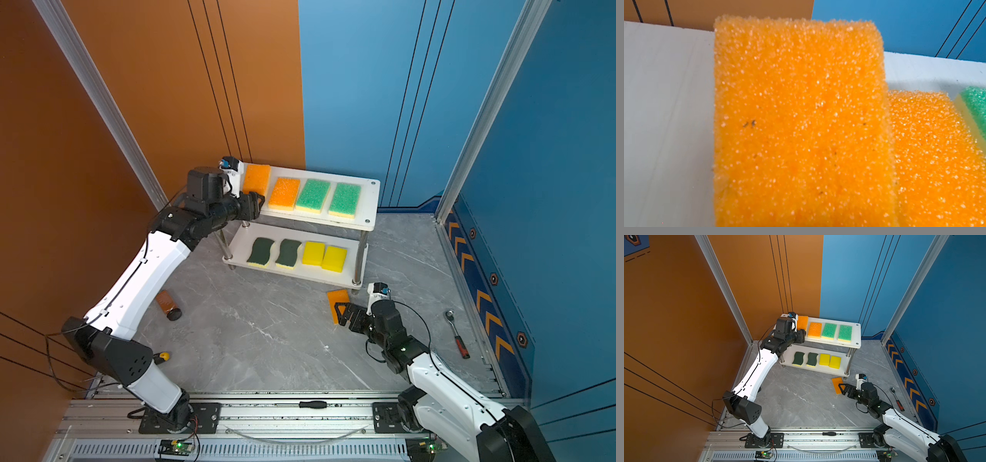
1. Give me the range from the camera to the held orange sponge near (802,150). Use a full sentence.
Relative to the camera, the held orange sponge near (802,150) sits at a depth of 3.1 inches.
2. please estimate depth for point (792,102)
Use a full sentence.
As far as I can tell, point (792,102) is 3.3 inches from the camera.
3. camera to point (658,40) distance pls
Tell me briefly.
Point (658,40) appears at a camera distance of 7.4 inches.
